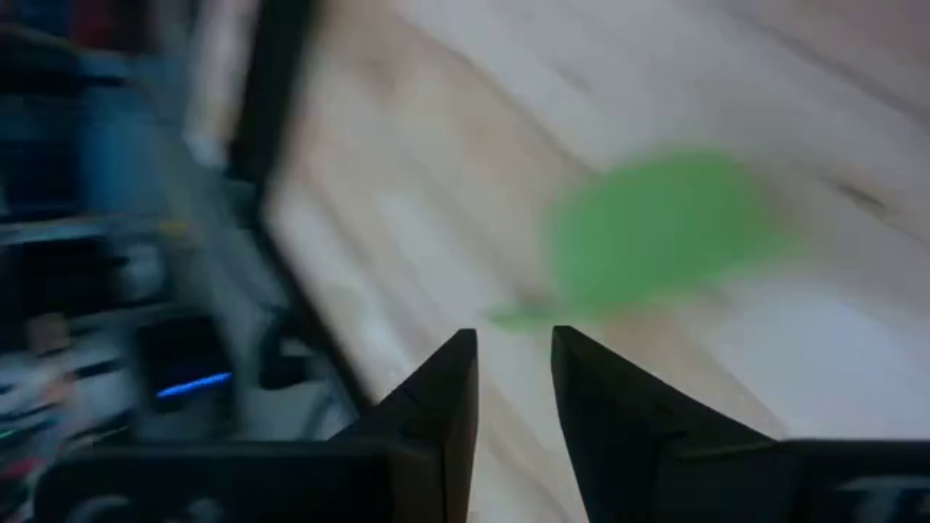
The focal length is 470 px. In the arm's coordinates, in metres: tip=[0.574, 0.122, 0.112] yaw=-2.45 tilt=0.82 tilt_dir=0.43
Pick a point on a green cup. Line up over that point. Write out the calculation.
Green cup: pixel (661, 234)
Where the gripper would land: (697, 283)
Gap right in the picture ~ -0.015 m
Gap up in the picture ~ 0.019 m
Picture right, in the arm's axes = (cos(yaw), sin(yaw)) = (cos(-2.45), sin(-2.45)) = (-0.770, -0.638)
Picture up, in the arm's axes = (-sin(yaw), cos(yaw)) = (0.638, -0.770)
Move = gap right * picture right + gap up * picture up = -0.015 * (-0.770, -0.638) + 0.019 * (0.638, -0.770) = (0.024, -0.005) m
Target = tip + move = (0.574, 0.122) + (0.024, -0.005) = (0.598, 0.117) m
Length of the move = sqrt(0.024**2 + (-0.005)**2) = 0.025 m
Lined up to begin with (within 0.02 m)? 0.025 >= 0.02, so no
